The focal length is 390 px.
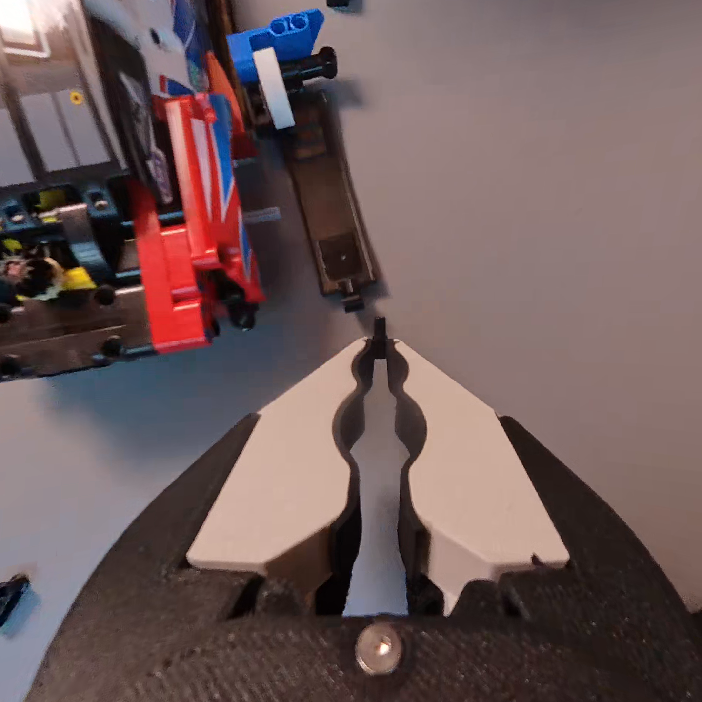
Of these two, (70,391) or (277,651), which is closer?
(277,651)

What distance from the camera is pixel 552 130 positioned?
0.568ft

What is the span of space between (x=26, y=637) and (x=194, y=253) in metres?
0.180

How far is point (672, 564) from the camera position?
5.96 inches

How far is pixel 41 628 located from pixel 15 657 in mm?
16

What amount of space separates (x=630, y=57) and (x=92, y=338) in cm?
24.2

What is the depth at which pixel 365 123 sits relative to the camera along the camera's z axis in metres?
0.180

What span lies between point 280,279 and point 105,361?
0.244ft

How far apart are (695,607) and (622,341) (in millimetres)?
118

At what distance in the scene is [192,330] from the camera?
0.128m

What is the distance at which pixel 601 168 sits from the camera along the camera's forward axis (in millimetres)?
170

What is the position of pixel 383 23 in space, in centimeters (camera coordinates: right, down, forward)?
(1.6, -14.2, 18.3)

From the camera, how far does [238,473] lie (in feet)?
0.264

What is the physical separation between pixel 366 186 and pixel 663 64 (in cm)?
14.2

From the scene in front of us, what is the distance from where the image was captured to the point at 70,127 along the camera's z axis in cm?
11.9

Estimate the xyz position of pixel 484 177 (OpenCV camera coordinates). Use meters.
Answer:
(0.060, -0.075, 0.174)

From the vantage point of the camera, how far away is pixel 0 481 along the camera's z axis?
0.176 metres

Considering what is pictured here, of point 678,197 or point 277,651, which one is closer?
point 277,651

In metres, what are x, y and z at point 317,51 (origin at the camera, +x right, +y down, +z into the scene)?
(-0.013, -0.129, 0.183)

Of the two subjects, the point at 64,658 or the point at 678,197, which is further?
the point at 678,197

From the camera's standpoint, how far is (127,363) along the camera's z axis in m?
0.177
